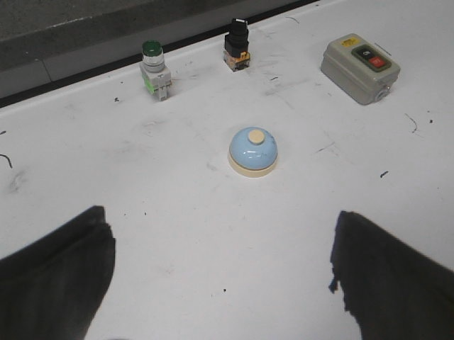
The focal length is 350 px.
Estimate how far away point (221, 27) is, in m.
0.593
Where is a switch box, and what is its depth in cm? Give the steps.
Position in the image: (358, 69)
Endpoints: (328, 45), (389, 92)
Span in the image = √((389 - 328)² + (92 - 45)²) = 77 px
True span ≈ 11.0 cm
Depth = focal length · true span / span in the image = 350 · 11.0 / 77 = 50.0 cm
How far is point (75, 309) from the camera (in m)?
0.083
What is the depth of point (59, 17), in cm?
43.5
